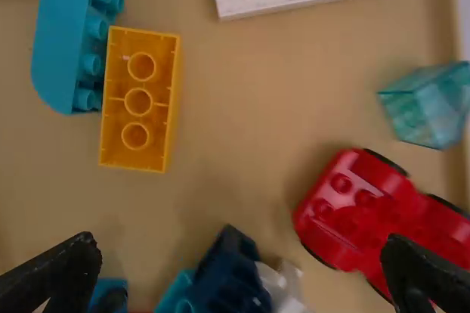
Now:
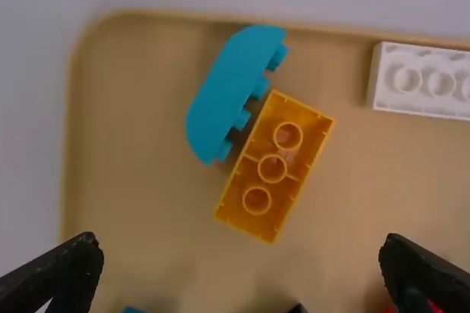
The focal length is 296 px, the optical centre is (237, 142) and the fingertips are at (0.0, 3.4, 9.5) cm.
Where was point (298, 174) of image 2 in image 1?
[164, 99]
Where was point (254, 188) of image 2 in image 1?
[128, 125]
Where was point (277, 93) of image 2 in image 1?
[115, 28]
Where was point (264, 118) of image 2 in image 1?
[112, 56]
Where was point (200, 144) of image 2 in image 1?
[54, 98]
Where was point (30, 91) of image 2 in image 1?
out of view
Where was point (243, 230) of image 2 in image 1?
[131, 167]
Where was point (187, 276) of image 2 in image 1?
[115, 230]
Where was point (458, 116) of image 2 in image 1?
out of view
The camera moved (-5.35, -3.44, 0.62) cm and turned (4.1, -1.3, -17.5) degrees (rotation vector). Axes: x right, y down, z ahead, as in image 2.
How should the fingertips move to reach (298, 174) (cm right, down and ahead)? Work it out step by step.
Same point in image 1: (164, 99)
Lens distortion: small
With the camera's turn undone = (164, 99) rotated by (-4.1, 1.3, 17.5) degrees = (185, 102)
Disparity in x = 185 - 298 = -113 px
Pixels from centre = 185 - 237 = -52 px
Depth = (focal length · move right - pixels from centre · move ahead) / disparity = (296 · (-5.35) - (-52) · 0.62) / (-113) = (-1583.6 - (-32.24)) / (-113) = -1551.36 / (-113) = 13.7 cm
Right of the camera = (x - centre x) · depth / focal length = (298 - 237) · 13.7 / 296 = 2.8 cm
Down from the camera = (y - centre y) · depth / focal length = (174 - 142) · 13.7 / 296 = 1.5 cm
From the fingertips = (right, down, depth) - fingertips = (2.8, 1.5, 13.7) - (0.0, 3.4, 9.5) = (2.8, -1.9, 4.2) cm
Between the fingers? no
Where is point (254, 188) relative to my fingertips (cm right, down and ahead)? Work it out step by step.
Same point in image 1: (128, 125)
Lens distortion: small
With the camera's turn undone = (128, 125) rotated by (-4.1, 1.3, 17.5) degrees = (143, 115)
Disparity in x = 143 - 254 = -111 px
Pixels from centre = 143 - 237 = -94 px
Depth = (focal length · move right - pixels from centre · move ahead) / disparity = (296 · (-5.35) - (-94) · 0.62) / (-111) = (-1583.6 - (-58.28)) / (-111) = -1525.32 / (-111) = 13.7 cm
Right of the camera = (x - centre x) · depth / focal length = (254 - 237) · 13.7 / 296 = 0.8 cm
Down from the camera = (y - centre y) · depth / focal length = (188 - 142) · 13.7 / 296 = 2.1 cm
From the fingertips = (right, down, depth) - fingertips = (0.8, 2.1, 13.7) - (0.0, 3.4, 9.5) = (0.8, -1.3, 4.2) cm
Between the fingers? no
